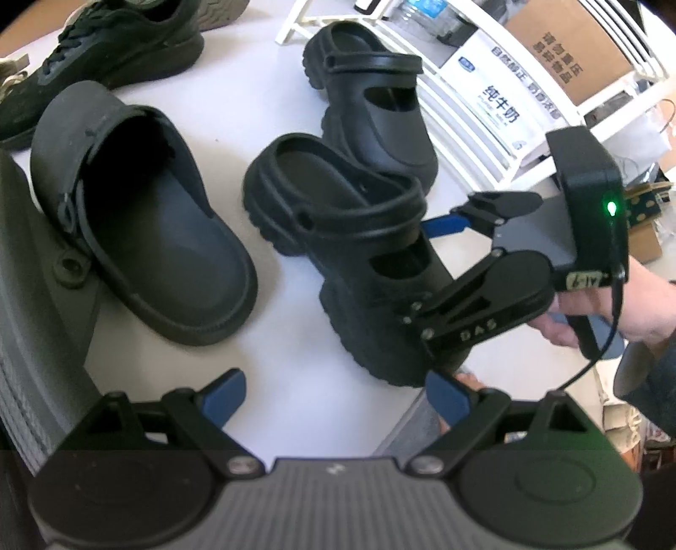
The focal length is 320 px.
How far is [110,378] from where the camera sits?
0.601 ft

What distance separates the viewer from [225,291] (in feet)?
0.64

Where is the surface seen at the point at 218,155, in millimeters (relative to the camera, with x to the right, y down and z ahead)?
(-118, -141, 268)

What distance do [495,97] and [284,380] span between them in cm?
63.5

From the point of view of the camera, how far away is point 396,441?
0.26 m

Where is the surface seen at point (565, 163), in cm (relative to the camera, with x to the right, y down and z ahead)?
(10.1, -5.9, 10.1)

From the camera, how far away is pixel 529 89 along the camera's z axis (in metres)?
0.41

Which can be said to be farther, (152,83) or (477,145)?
(477,145)

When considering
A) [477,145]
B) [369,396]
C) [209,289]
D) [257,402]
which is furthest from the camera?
[477,145]

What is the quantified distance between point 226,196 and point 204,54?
247 mm

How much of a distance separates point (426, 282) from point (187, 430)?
0.581 feet

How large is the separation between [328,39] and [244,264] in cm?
26.5

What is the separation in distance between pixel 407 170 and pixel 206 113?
0.734 feet

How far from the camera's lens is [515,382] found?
366 millimetres

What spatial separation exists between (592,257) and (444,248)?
255 millimetres

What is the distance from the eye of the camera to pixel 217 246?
19.8 cm

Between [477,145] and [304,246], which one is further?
[477,145]

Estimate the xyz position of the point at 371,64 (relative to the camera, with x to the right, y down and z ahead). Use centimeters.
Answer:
(3.1, -21.9, 23.2)

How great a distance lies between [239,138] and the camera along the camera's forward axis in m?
0.28

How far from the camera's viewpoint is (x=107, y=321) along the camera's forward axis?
19.2 centimetres

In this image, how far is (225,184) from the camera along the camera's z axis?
0.27m

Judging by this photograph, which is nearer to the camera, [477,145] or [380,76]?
[380,76]

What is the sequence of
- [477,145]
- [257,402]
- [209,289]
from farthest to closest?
[477,145] > [257,402] > [209,289]
